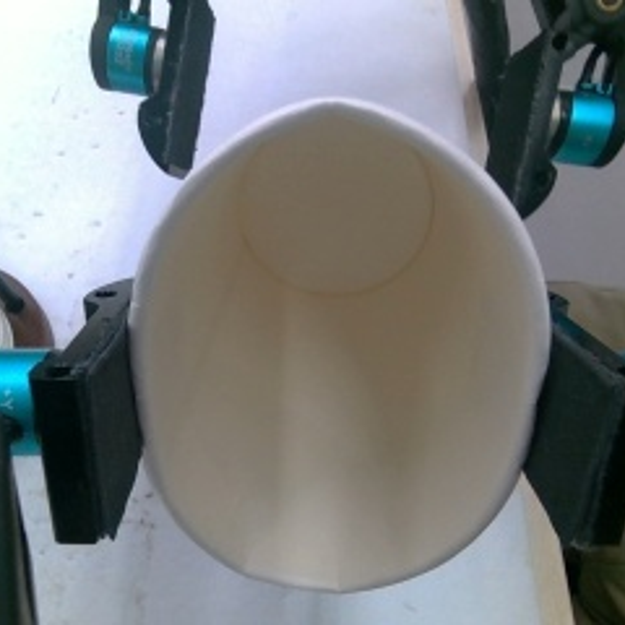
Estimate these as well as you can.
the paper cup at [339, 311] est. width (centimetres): 6
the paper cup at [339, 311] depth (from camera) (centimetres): 15
